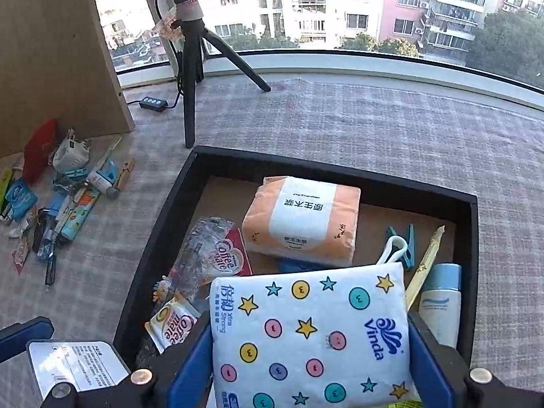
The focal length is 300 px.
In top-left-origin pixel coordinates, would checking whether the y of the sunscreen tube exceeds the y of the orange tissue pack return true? Yes
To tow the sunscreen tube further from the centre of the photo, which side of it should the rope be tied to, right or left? Right
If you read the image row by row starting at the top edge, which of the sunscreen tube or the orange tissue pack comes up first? The orange tissue pack
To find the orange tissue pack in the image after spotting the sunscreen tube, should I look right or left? Left
